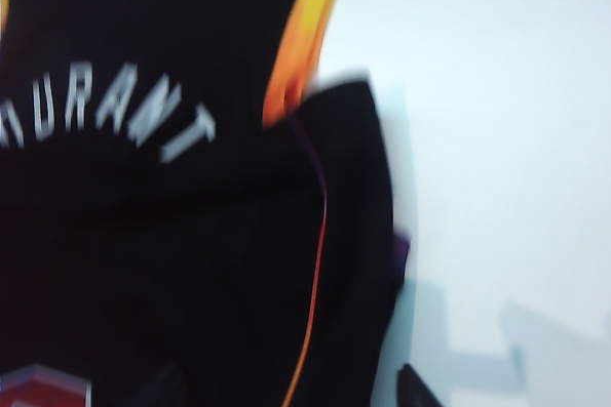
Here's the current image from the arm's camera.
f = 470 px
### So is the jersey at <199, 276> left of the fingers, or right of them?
left

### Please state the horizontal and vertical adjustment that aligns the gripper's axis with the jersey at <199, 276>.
2.7 inches to the left, 3.4 inches down

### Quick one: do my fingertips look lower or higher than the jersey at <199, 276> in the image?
lower

